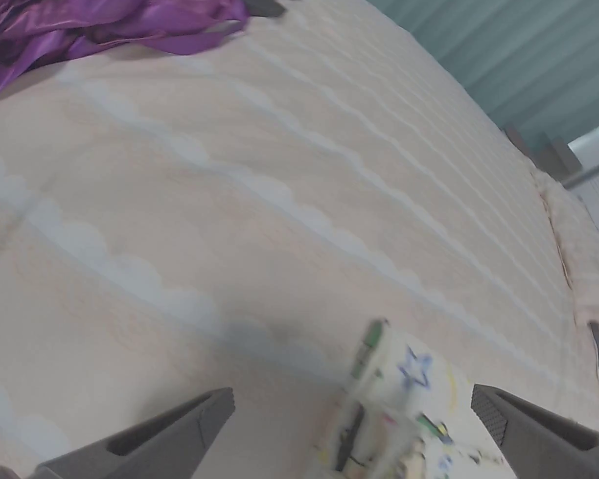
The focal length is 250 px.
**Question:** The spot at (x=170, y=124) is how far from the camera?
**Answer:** Depth: 14.4 cm.

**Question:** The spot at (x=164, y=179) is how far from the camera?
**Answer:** Depth: 12.8 cm.

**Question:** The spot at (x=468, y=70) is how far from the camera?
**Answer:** Depth: 98.4 cm.

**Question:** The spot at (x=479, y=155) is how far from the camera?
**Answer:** Depth: 42.8 cm.

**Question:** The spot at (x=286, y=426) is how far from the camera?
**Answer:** Depth: 9.6 cm.

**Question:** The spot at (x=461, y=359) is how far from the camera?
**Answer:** Depth: 15.7 cm.

